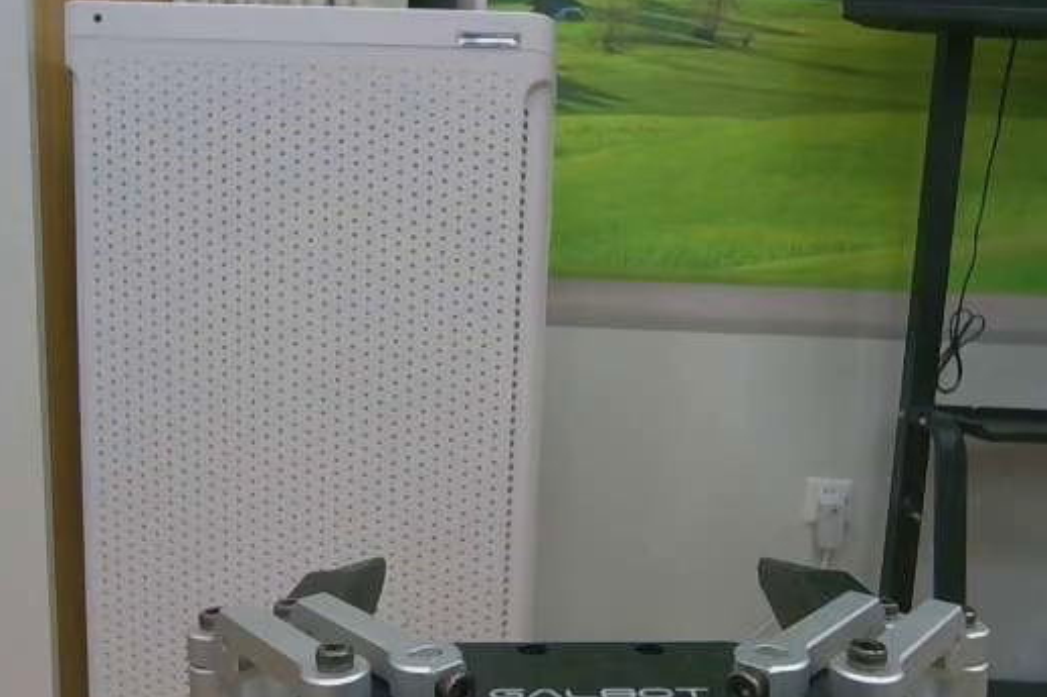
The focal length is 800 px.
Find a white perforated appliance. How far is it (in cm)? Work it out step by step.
Location: (312, 186)
Endpoints: (82, 411), (539, 422)
Span in the image = sqrt((539 - 82)^2 + (422 - 411)^2) = 457 px
Physical span ≈ 54.7 cm
Distance from the camera = focal length * physical span / span in the image = 800 * 54.7 / 457 = 95.8 cm
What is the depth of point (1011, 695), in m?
1.362
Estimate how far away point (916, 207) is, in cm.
135.6
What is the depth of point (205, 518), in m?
0.955
